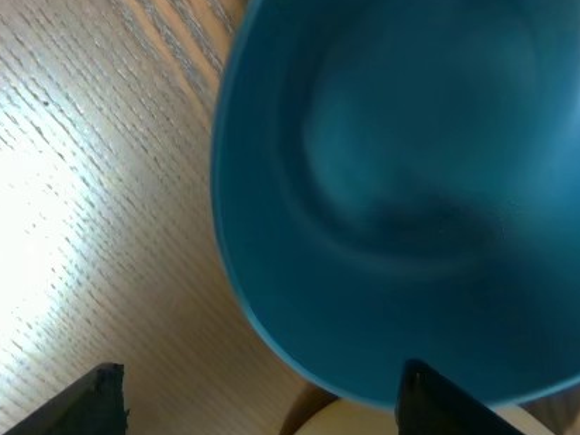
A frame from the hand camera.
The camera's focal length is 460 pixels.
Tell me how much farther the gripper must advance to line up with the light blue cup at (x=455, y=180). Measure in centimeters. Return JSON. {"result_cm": 10.4}
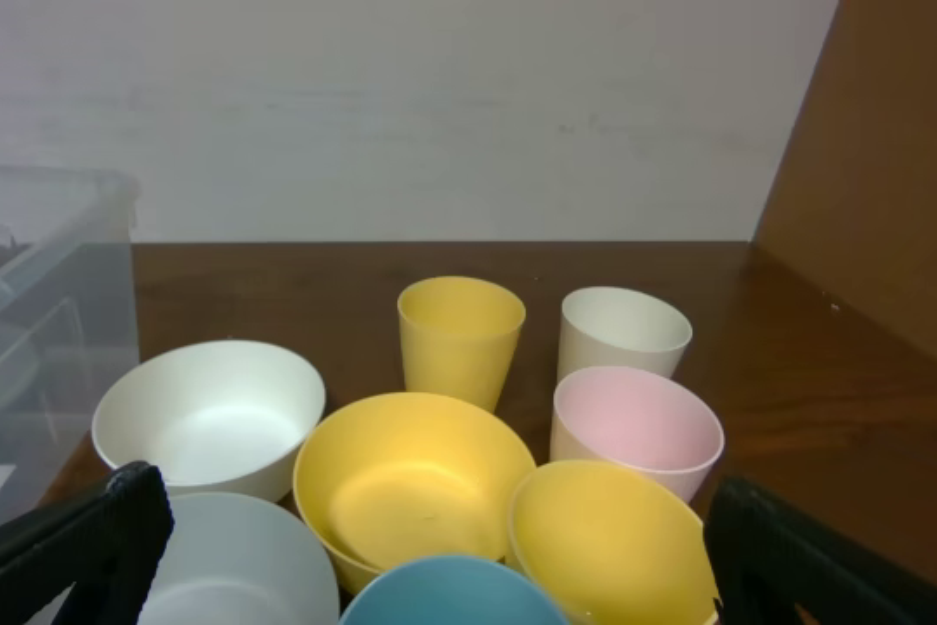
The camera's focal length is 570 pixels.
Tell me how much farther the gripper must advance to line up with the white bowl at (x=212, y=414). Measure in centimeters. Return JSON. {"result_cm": 22.4}
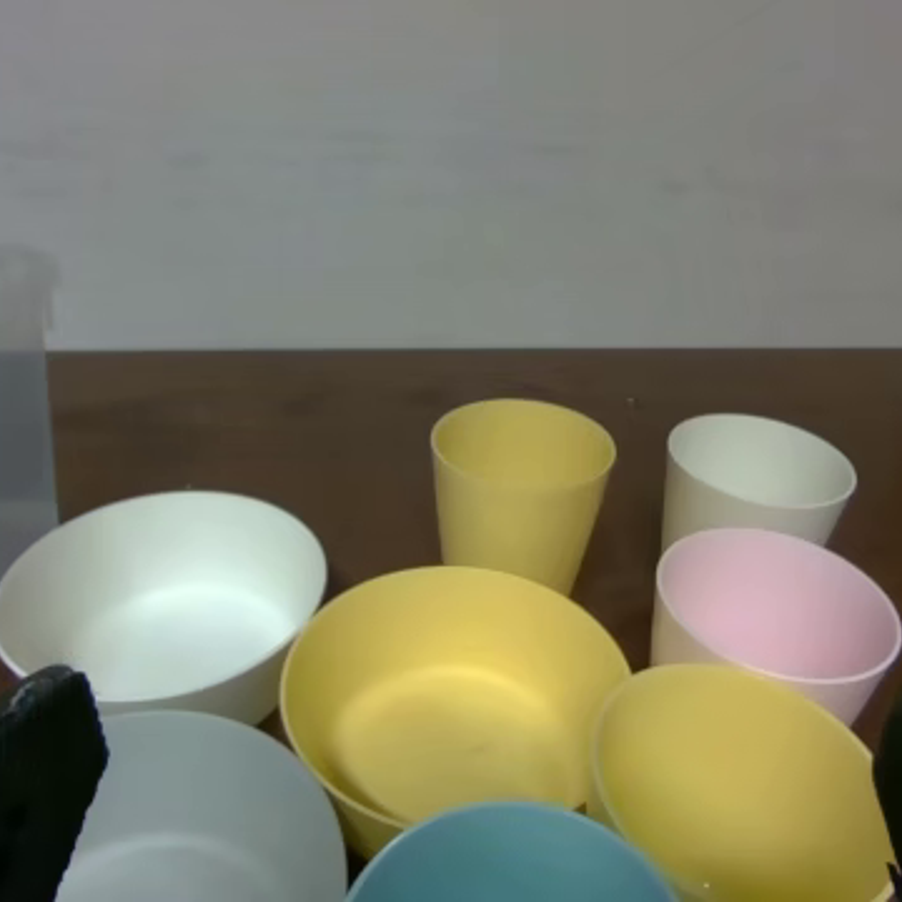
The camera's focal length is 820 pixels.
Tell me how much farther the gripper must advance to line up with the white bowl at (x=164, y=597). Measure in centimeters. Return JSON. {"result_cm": 22.4}
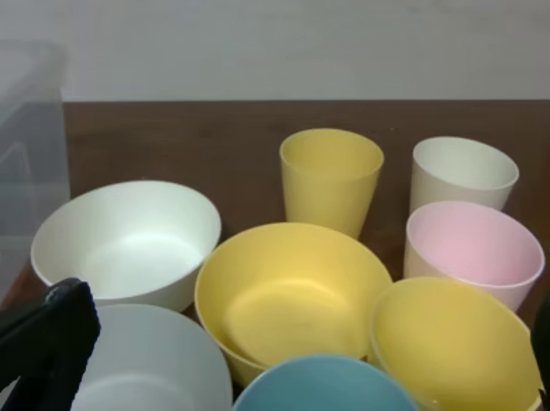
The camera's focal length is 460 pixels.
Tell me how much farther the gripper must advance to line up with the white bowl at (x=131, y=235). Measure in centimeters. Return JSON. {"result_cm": 22.5}
